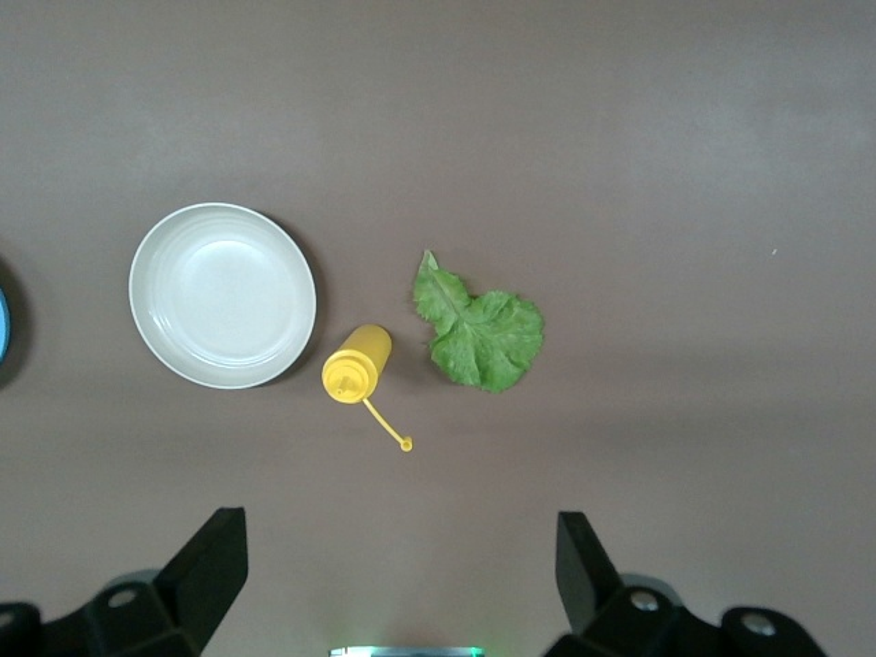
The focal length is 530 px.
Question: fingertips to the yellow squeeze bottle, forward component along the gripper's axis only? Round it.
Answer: 28cm.

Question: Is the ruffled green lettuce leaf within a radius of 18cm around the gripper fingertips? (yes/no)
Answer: No.

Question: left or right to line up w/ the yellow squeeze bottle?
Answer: Left.

